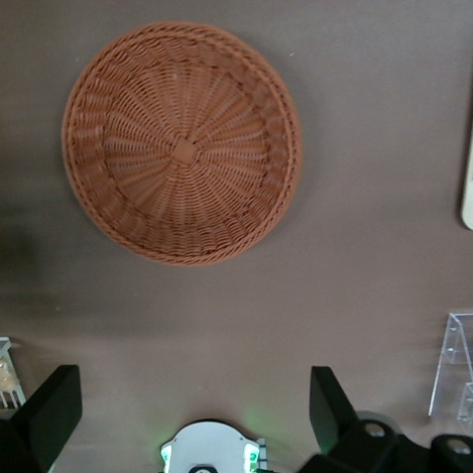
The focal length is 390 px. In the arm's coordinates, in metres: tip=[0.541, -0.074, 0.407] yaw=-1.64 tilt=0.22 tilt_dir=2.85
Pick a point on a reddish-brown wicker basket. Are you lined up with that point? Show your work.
Reddish-brown wicker basket: pixel (181, 135)
Spot straight below the gripper: (231, 176)
Error right in the picture ≈ -0.066 m
Error up in the picture ≈ 0.054 m
Picture right, in the arm's axes = (cos(yaw), sin(yaw)) = (cos(-1.64), sin(-1.64)) = (-0.069, -0.998)
Picture up, in the arm's axes = (-sin(yaw), cos(yaw)) = (0.998, -0.069)
Move = error right × picture right + error up × picture up = -0.066 × (-0.069, -0.998) + 0.054 × (0.998, -0.069) = (0.058, 0.062) m
Goal = tip + move = (0.541, -0.074) + (0.058, 0.062) = (0.599, -0.012) m
Distance to move = √(0.058² + 0.062²) = 0.085 m
Lined up (within 0.02 m)? 0.085 ≥ 0.02, so no
